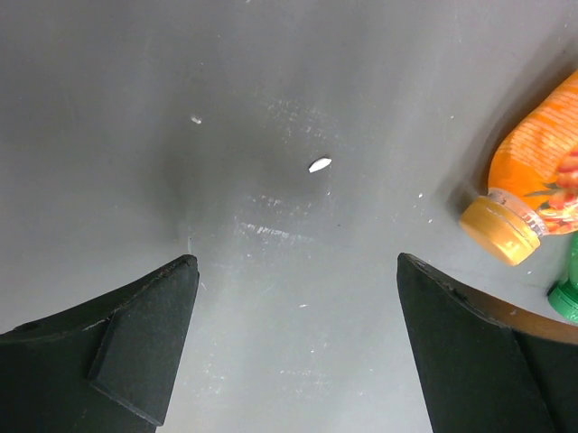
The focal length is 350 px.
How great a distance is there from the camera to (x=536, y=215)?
181 millimetres

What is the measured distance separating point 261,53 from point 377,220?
0.11 metres

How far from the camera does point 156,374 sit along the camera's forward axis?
0.353 ft

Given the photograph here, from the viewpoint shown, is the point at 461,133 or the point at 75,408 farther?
the point at 461,133

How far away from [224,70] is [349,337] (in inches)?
7.02

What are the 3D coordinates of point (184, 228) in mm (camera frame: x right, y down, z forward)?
(-49, 5, 159)

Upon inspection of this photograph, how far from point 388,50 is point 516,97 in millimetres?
91

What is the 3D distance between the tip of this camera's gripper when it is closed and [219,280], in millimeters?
50

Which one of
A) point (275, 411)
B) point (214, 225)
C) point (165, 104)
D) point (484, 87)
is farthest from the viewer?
point (275, 411)

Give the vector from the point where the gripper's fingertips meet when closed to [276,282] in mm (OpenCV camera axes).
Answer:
(-10, 16, 42)

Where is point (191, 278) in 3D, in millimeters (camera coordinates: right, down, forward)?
(-41, 25, 141)

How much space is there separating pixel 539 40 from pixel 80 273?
0.835 ft

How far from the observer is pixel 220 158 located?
15.2 centimetres

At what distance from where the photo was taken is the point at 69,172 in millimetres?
133

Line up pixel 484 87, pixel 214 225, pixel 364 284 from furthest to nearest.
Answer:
pixel 364 284 → pixel 484 87 → pixel 214 225

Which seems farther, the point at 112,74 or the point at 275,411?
the point at 275,411

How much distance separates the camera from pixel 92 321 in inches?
3.14

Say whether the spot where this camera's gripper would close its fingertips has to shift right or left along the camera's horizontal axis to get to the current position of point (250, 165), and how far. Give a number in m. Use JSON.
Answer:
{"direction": "left", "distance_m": 0.020}

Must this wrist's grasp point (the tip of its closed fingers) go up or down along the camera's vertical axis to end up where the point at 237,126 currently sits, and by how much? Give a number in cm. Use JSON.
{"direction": "up", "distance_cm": 5.7}

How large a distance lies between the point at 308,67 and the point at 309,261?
0.322ft

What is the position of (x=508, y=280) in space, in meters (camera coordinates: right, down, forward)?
(0.166, 0.050, 0.271)

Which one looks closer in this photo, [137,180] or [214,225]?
[137,180]

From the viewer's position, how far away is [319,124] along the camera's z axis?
0.16 m

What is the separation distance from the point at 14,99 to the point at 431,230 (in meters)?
0.21

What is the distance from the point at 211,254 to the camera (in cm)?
17.0

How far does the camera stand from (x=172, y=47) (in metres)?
0.13

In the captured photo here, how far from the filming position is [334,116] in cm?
16.2
